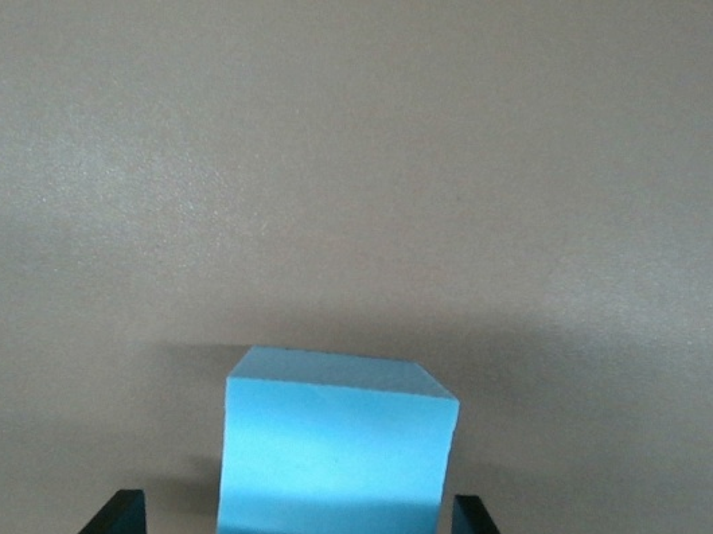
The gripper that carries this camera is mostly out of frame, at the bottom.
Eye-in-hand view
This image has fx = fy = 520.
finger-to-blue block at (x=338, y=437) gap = 5 cm
